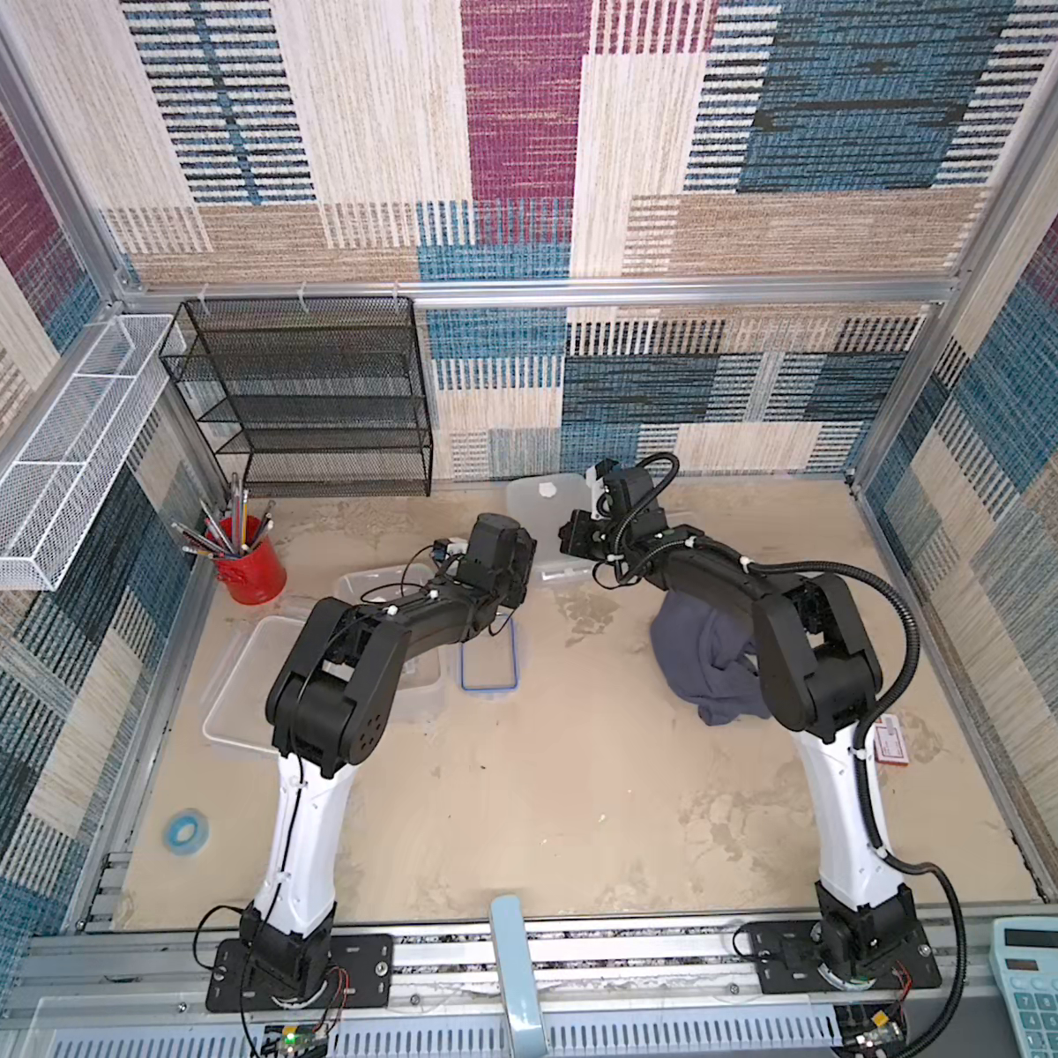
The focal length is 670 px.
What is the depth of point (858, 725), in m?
0.605
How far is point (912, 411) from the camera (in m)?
1.111
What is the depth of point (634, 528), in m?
0.846
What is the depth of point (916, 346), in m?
1.048
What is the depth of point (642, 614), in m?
1.049
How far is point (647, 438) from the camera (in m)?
1.205
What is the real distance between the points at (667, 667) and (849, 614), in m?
0.375
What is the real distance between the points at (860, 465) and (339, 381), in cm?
94.0
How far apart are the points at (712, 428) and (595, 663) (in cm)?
48.7
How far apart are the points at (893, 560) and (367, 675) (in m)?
0.991
